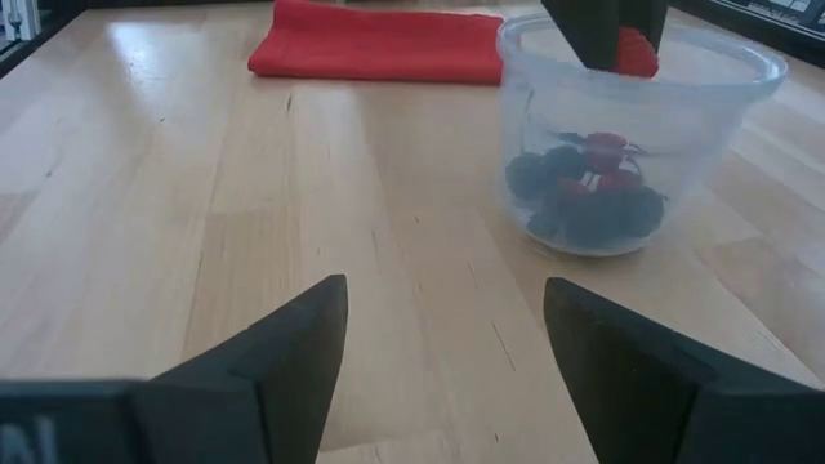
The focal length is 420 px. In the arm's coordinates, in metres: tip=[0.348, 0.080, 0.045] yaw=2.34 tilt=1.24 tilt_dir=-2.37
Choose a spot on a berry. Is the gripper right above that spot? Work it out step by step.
Berry: pixel (634, 52)
Going straight down, the gripper lands at: (447, 418)
Error right in the image ≈ 0.091 m
Error up in the image ≈ 0.127 m
Image right, in the arm's axes = (cos(yaw), sin(yaw)) = (cos(2.34), sin(2.34)) = (-0.696, 0.718)
Image up, in the arm's axes = (-sin(yaw), cos(yaw)) = (-0.718, -0.696)
Move = error right * image right + error up * image up = 0.091 * (-0.696, 0.718) + 0.127 * (-0.718, -0.696) = (-0.155, -0.023) m
New position = tip + move = (0.348, 0.080) + (-0.155, -0.023) = (0.193, 0.057) m
Length of the move = sqrt((-0.155)^2 + (-0.023)^2) = 0.157 m
Lined up (within 0.02 m)? 0.157 >= 0.02, so no
